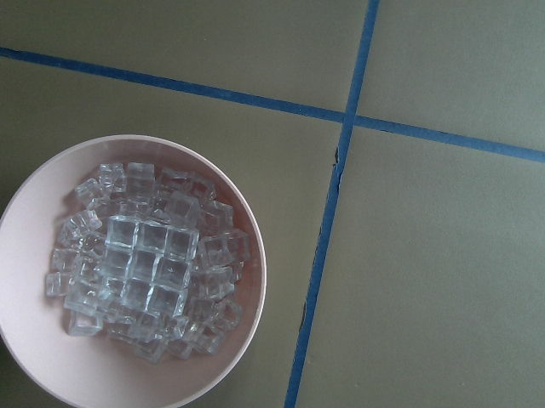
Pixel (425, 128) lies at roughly 37.1 cm from the camera.
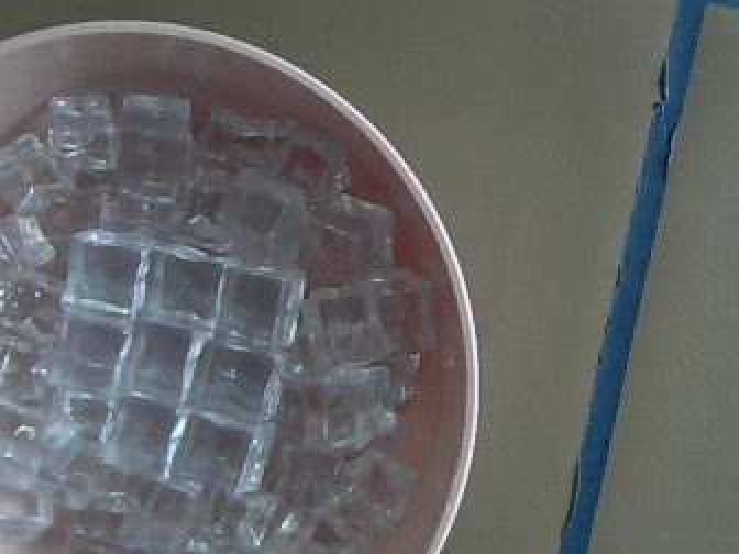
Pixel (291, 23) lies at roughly 38.0 cm from the camera.
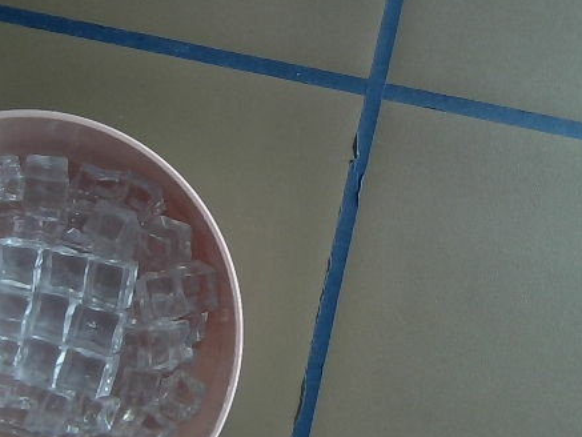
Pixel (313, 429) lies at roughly 36.7 cm from the camera.
